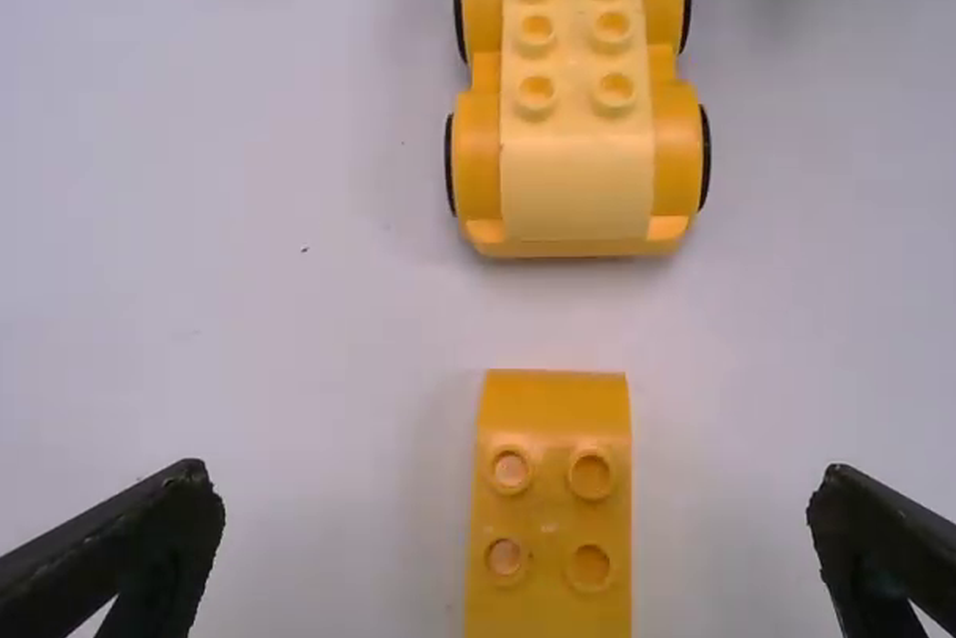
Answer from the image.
What does the arm have to do, in the gripper's frame, to bring its fingertips to the curved orange block? I need it in centimeters. Digits only. Count right and down and forward as positive. -> [+0.8, +1.9, +1.5]
